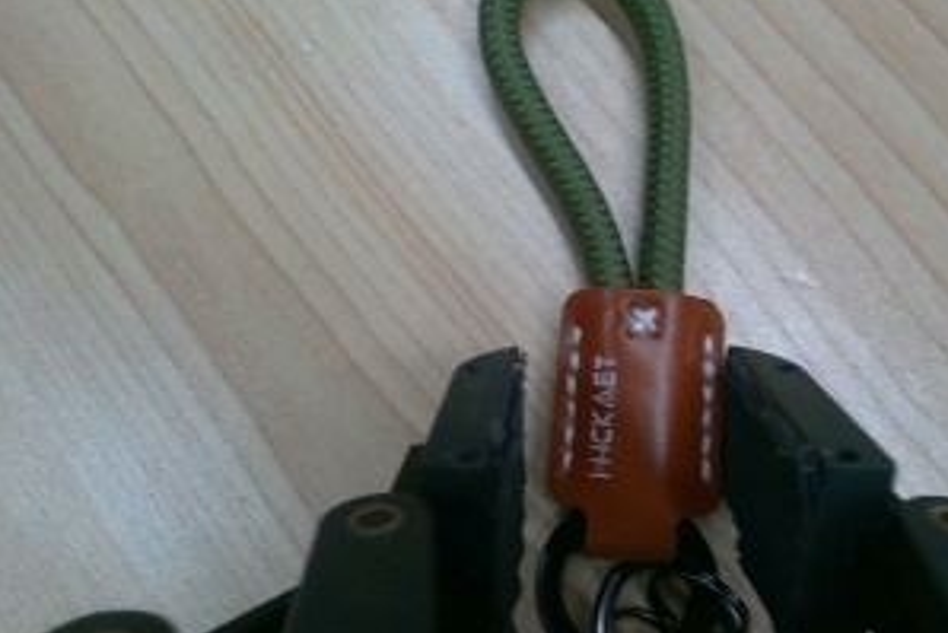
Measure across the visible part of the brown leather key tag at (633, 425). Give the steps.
Physical size ≈ 2.2 cm
Endpoints: (556, 423), (721, 428)
Apparent size = √((721 - 556)² + (428 - 423)²) = 165 px
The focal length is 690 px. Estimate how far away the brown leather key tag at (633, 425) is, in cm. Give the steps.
Depth = focal length · physical size / apparent size = 690 · 2.2 / 165 = 9.2 cm
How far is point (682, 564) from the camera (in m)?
0.103
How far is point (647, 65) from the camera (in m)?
0.114
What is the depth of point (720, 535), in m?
0.108
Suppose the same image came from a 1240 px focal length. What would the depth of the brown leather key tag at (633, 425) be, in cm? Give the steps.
Depth = focal length · physical size / apparent size = 1240 · 2.2 / 165 = 16.5 cm
